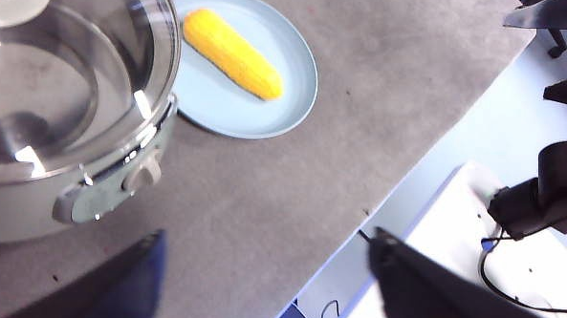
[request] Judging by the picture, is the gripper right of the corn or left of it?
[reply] right
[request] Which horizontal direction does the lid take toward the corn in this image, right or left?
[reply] right
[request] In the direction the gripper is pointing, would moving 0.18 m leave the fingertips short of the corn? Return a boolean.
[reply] true
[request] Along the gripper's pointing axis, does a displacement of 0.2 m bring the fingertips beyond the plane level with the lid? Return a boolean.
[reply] false
